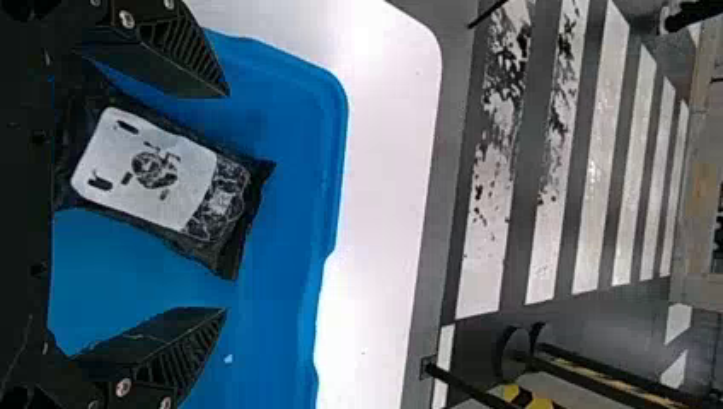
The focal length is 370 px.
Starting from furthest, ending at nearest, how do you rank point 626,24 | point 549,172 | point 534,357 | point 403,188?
point 626,24, point 549,172, point 534,357, point 403,188

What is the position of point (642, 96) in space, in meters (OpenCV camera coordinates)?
(2.661, -1.018, 3.470)

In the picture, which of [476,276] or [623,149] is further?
[623,149]

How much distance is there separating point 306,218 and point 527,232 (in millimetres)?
2211

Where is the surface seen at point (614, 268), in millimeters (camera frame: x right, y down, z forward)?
(2339, 605, 3384)

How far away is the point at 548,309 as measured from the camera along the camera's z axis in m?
2.504

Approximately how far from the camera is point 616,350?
3.581m

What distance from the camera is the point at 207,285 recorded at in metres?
0.277

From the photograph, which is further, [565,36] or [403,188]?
[565,36]

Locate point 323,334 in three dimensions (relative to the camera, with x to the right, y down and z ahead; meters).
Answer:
(-0.036, 0.124, 0.345)

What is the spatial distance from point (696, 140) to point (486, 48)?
5159 millimetres

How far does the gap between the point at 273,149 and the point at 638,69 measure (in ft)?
13.779

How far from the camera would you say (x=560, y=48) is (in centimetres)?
227.8

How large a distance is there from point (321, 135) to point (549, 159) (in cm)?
241.1

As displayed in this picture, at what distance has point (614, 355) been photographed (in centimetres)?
356.5

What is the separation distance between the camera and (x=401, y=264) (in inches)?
16.00

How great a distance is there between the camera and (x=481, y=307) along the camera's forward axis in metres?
1.944

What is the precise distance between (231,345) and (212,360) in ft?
0.055

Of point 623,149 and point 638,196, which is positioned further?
point 638,196

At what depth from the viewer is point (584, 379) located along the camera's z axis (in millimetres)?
1898

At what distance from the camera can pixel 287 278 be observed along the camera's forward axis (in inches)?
10.19

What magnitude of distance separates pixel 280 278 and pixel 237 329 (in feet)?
0.204

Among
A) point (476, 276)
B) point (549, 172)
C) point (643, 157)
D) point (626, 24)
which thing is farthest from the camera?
point (643, 157)
